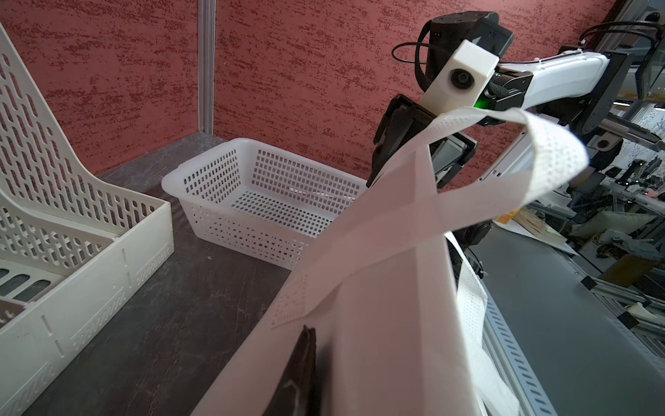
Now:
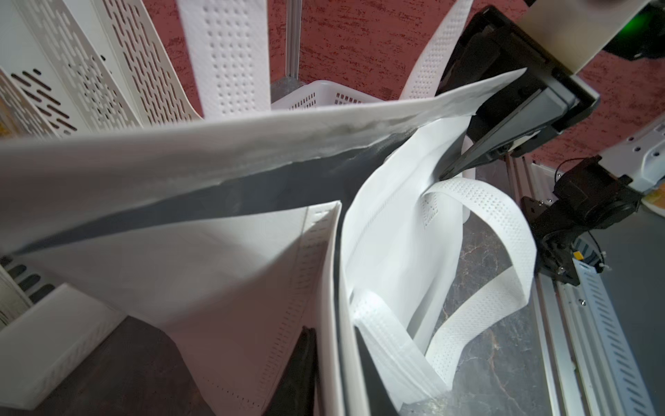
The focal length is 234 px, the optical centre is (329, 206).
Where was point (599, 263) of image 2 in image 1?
[480, 271]
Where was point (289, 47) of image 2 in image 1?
[202, 104]
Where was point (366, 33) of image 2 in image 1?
[279, 97]
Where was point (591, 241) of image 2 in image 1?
[471, 255]
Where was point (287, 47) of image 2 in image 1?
[199, 104]
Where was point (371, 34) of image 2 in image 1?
[284, 98]
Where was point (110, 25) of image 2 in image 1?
out of view
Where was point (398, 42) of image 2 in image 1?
[308, 106]
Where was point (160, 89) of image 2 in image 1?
[33, 147]
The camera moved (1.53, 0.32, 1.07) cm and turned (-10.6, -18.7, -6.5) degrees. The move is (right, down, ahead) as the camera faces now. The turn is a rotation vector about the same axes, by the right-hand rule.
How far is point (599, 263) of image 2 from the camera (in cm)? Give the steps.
Same point in image 1: (480, 271)
Lens distortion: small
Without the rotation = (480, 271) rotated by (10.6, 18.7, 6.5) degrees = (601, 265)
Shift in x = 601 - 599 = 2 px, too small to triangulate
Estimated depth ≈ 44.0 cm
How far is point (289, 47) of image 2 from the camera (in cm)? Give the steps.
Same point in image 1: (202, 104)
Lens distortion: small, but non-square pixels can throw off triangulation
Estimated depth ≈ 75.9 cm
